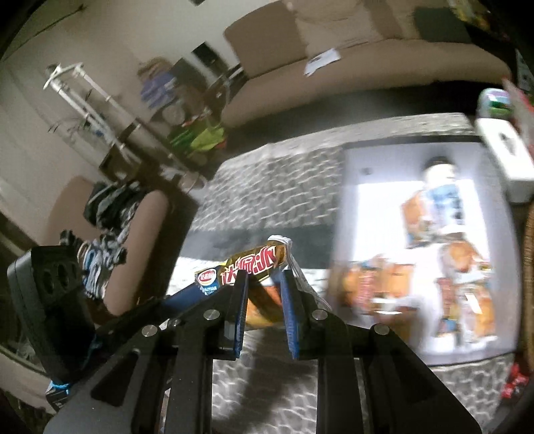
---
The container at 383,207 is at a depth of 14 inches.
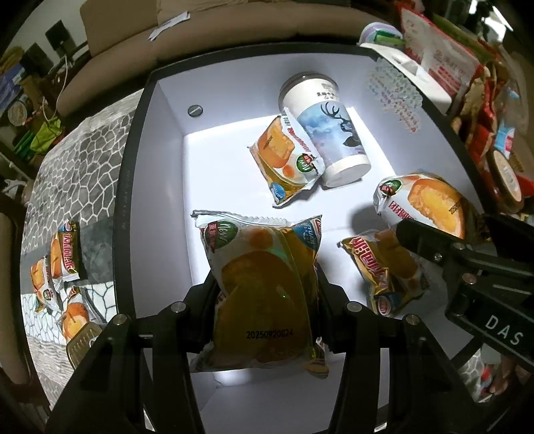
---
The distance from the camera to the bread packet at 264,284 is 3 inches.
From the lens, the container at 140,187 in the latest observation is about 5 inches away.
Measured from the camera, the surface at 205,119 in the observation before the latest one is 51 inches away.
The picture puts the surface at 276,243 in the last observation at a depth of 3 inches.
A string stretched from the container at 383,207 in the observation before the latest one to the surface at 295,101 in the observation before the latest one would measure 32 inches.
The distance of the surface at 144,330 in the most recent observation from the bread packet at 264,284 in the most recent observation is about 2 inches.
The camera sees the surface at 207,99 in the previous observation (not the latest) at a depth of 43 inches.
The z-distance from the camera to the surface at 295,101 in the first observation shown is 36 inches.
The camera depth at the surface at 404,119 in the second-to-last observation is 16 inches.
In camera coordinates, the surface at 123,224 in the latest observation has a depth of 4 inches.
